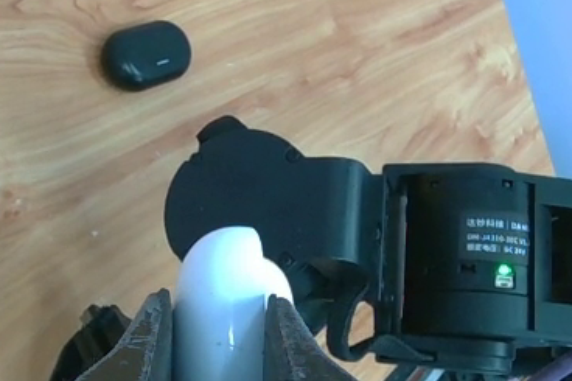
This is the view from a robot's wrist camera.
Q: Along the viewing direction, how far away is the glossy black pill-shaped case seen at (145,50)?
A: 41.7 centimetres from the camera.
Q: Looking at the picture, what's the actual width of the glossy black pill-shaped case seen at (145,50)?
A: I'd put it at 3.8 centimetres.
